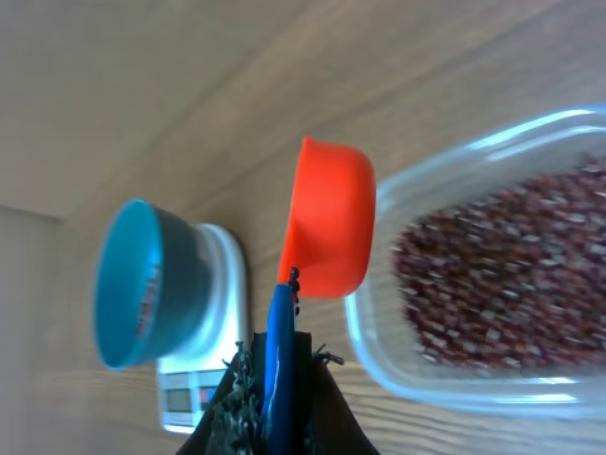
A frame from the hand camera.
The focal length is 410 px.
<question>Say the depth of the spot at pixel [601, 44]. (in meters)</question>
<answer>It's roughly 0.235 meters from the lens.</answer>
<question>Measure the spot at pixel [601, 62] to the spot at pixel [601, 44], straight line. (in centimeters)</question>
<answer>It comes to 1.1 centimeters.</answer>
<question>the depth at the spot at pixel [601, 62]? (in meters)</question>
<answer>The spot at pixel [601, 62] sits about 0.234 meters away.</answer>
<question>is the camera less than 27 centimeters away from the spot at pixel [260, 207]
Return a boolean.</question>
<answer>False</answer>
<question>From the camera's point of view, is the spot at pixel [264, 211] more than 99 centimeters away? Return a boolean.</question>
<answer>False</answer>
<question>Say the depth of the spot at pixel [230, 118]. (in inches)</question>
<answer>Looks like 20.6 inches.</answer>
